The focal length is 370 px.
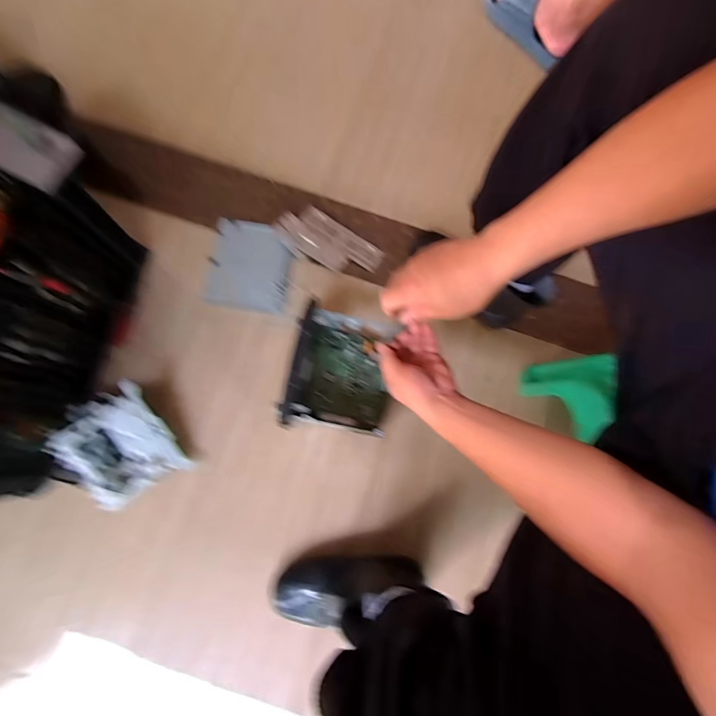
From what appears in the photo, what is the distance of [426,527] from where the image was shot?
25.53 inches

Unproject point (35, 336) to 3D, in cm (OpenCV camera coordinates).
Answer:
(-47.8, -3.1, 54.8)

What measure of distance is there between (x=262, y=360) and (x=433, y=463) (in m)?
0.378

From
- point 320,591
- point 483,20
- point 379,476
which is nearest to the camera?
point 320,591

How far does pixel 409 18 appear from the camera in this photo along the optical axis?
98.3cm

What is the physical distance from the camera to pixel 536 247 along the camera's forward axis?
0.321 m

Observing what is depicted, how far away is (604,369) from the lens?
1.758 ft

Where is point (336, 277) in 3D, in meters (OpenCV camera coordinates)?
(-0.044, -0.161, 0.744)

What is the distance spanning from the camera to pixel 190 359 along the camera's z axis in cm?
70.8

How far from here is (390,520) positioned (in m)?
0.653

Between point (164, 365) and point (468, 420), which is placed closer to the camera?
point (468, 420)

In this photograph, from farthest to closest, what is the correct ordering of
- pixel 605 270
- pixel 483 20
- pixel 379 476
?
pixel 483 20, pixel 379 476, pixel 605 270

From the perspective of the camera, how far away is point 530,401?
710 millimetres

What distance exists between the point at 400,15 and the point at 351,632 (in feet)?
4.436

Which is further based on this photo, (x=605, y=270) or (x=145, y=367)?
(x=145, y=367)

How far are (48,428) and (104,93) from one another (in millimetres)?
866

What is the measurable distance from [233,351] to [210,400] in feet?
0.338

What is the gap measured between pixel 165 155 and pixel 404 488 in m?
0.836

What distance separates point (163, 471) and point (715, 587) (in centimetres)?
68.6

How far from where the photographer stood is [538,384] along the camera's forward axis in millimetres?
647

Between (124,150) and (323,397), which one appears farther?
(124,150)

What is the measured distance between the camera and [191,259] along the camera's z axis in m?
0.739

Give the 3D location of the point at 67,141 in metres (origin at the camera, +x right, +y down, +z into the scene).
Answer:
(-0.354, -0.263, 0.451)
